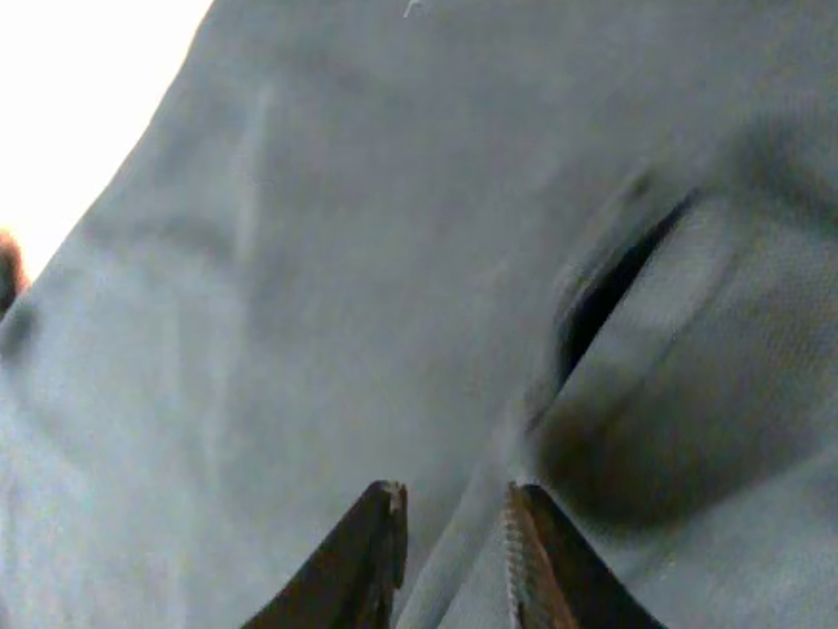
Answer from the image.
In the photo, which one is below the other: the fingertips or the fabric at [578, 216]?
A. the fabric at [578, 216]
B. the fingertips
B
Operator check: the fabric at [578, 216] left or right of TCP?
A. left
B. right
B
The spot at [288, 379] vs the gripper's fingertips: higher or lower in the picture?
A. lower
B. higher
B
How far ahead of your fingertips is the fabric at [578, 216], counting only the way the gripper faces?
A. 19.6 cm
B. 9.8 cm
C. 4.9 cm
C
